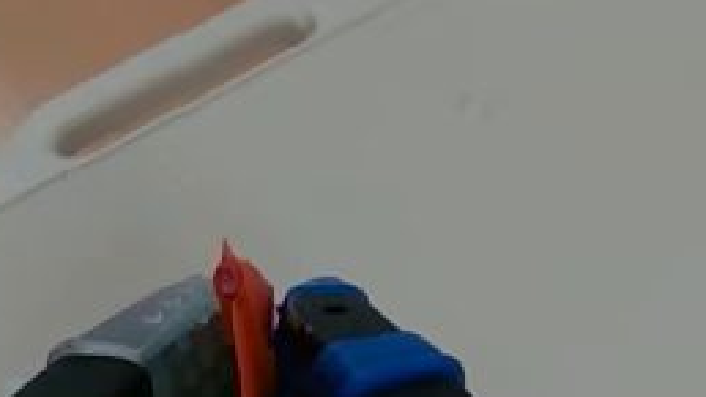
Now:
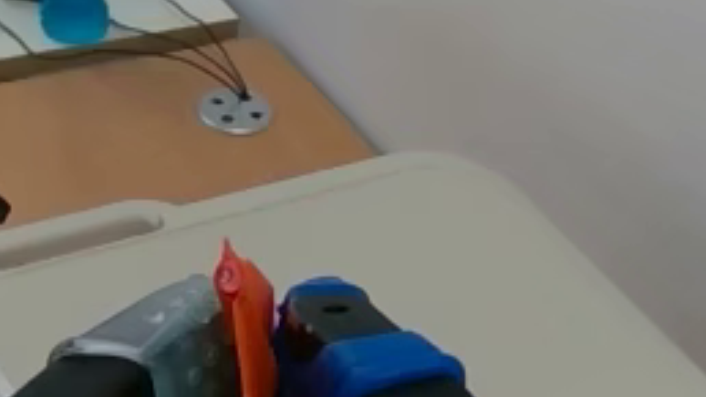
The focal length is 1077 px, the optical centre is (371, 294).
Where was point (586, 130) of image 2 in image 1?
out of view
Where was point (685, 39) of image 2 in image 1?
out of view
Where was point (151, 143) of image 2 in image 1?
out of view
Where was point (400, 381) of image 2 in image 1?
on the gripper
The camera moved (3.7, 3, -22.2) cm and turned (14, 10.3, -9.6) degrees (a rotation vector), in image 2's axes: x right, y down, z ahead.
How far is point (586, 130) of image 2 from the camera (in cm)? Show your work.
Same point in image 1: out of view, so can't triangulate
Depth by eye ≈ 80.8 cm
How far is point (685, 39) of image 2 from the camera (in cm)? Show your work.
Same point in image 1: out of view, so can't triangulate
Depth by eye ≈ 70.7 cm
